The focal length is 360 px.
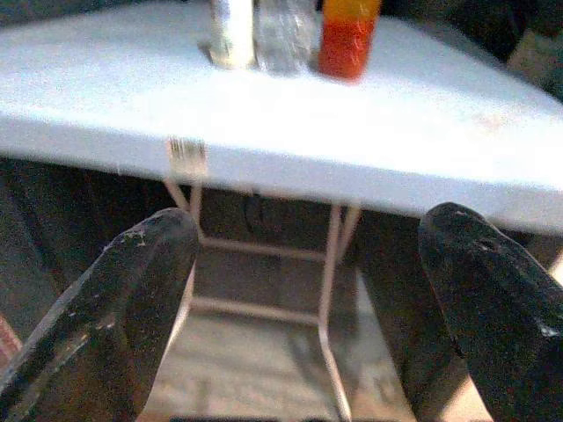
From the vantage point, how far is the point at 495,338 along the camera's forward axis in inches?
2.71

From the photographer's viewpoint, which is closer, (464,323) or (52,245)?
(464,323)

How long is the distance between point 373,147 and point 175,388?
0.788 m

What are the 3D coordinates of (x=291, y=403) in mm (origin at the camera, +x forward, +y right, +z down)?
(821, 17, 447)

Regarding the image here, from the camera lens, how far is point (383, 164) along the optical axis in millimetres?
259

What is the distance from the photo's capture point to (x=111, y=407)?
62 mm

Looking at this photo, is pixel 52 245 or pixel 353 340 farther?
pixel 353 340

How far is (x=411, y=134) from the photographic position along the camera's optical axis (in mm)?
301

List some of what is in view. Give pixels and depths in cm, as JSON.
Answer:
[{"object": "juice bottle", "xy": [347, 40], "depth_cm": 38.3}]

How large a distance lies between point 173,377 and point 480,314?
910 millimetres

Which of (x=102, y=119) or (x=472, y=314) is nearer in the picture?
(x=472, y=314)

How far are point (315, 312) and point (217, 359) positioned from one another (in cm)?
31.5

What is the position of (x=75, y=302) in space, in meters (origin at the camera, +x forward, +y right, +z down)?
(0.061, -0.036, 0.016)

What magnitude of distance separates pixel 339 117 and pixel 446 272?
256 mm

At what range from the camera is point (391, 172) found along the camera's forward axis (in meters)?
0.260

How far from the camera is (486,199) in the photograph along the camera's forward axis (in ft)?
0.863

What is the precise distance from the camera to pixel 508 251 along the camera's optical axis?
72 millimetres

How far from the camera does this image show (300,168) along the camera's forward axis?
27.0 cm
